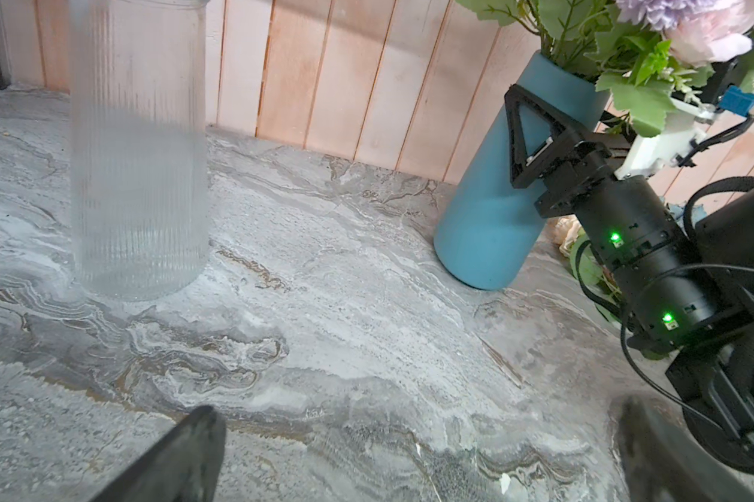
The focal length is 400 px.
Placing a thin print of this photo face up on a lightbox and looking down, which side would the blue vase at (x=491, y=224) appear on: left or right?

right

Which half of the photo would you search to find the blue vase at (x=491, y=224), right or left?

right

